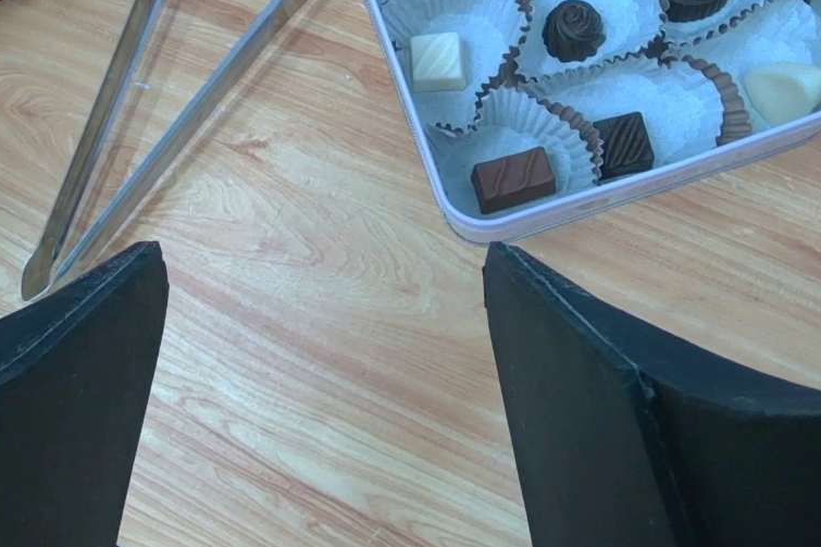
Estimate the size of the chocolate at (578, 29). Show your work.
Physical size: about 2.7 cm
Edges: (543, 35), (603, 25)
Apparent size = sqrt((603 - 543)^2 + (35 - 25)^2) = 61 px
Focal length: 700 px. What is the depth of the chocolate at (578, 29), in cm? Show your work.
Distance = focal length * physical size / apparent size = 700 * 2.7 / 61 = 31.0 cm
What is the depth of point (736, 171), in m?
0.318
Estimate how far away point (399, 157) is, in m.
0.352
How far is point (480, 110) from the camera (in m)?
0.312
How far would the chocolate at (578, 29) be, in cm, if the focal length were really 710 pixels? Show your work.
Distance = focal length * physical size / apparent size = 710 * 2.7 / 61 = 31.4 cm
